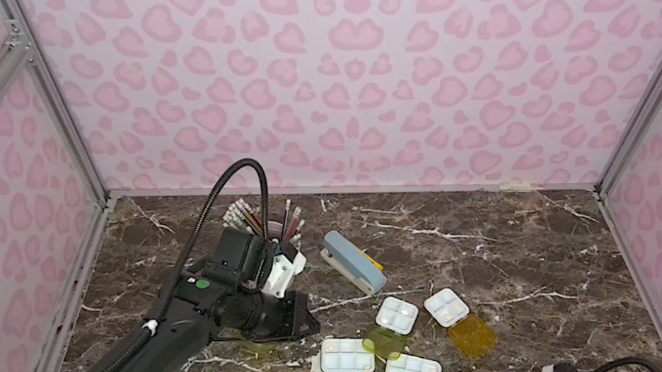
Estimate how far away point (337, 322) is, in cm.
101.7
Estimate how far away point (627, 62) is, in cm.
102.5
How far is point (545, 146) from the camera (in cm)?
118.7
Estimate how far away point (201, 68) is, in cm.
103.7
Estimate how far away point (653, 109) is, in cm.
106.8
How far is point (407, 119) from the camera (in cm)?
113.5
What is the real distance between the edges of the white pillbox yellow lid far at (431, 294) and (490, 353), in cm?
15.3
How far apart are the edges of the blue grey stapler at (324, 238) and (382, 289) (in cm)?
15.8
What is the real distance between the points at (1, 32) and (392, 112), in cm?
73.8
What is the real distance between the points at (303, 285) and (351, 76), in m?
0.429
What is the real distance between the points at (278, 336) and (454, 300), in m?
0.438
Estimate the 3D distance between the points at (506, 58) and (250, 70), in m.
0.497
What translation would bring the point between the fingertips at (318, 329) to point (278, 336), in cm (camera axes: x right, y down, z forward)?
-5.5, -0.5, -9.0
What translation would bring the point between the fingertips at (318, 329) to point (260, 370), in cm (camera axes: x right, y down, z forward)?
-10.6, 9.7, 12.9
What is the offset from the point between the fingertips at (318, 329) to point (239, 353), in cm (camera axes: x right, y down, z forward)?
-14.8, 7.2, 15.1
